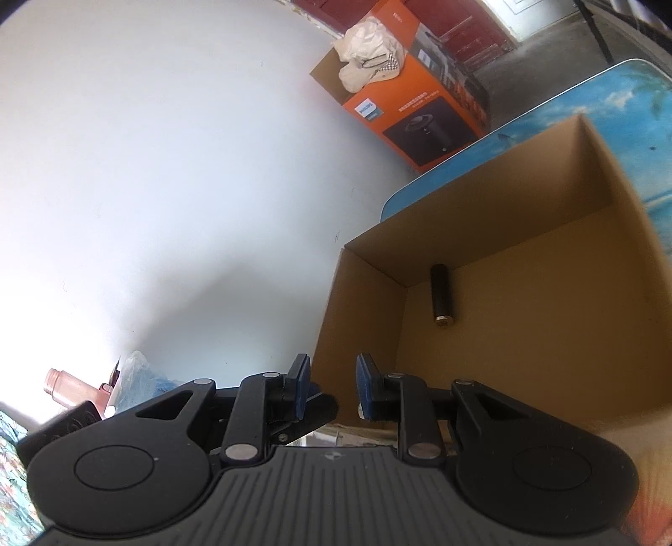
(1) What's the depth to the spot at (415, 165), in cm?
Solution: 136.7 cm
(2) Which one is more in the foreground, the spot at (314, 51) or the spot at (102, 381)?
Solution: The spot at (102, 381)
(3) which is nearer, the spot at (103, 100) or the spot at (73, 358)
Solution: The spot at (73, 358)
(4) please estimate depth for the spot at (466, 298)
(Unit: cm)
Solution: 31.9 cm
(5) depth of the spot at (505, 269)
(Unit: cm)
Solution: 29.1 cm
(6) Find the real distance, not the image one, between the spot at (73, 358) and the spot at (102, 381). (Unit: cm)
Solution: 9.8 cm
